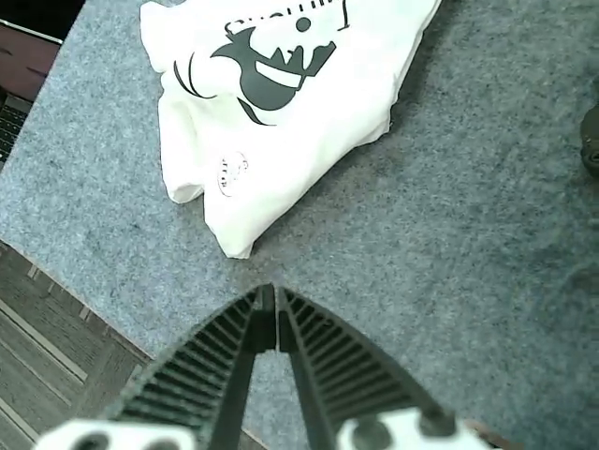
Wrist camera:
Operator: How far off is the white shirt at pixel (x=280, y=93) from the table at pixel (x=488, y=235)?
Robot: Approx. 13.3 centimeters
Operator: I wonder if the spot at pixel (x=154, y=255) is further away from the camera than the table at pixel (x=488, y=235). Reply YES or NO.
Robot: YES
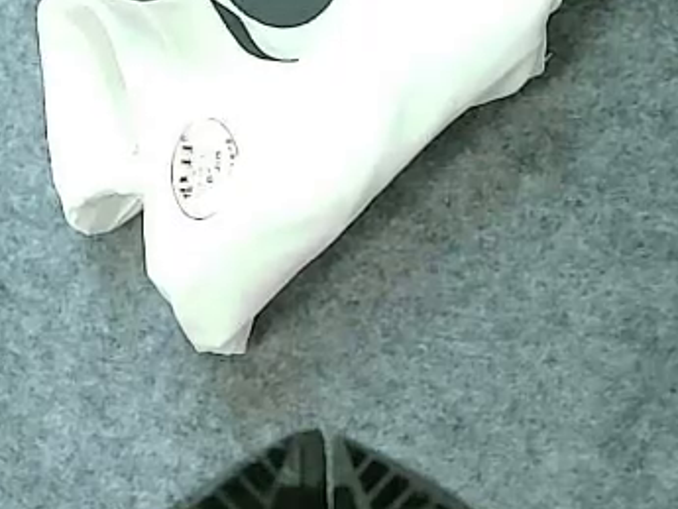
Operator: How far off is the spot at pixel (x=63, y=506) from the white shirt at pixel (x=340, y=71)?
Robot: Approx. 14.3 centimeters
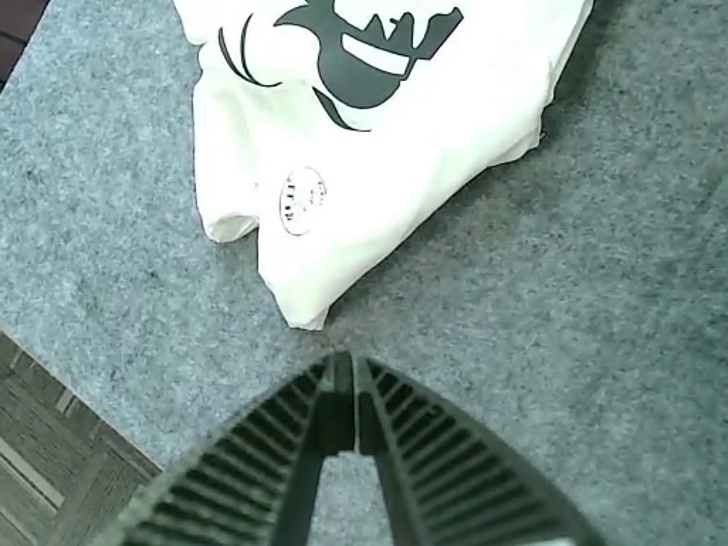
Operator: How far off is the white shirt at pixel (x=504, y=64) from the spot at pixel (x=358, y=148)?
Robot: Approx. 5.8 centimeters
